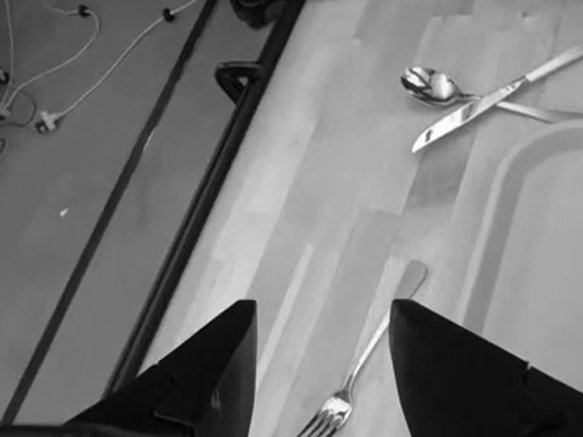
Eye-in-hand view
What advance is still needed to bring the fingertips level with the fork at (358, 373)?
306 millimeters
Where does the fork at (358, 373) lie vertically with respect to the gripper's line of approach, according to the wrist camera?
Down: 228 millimeters
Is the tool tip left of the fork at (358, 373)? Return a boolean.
True
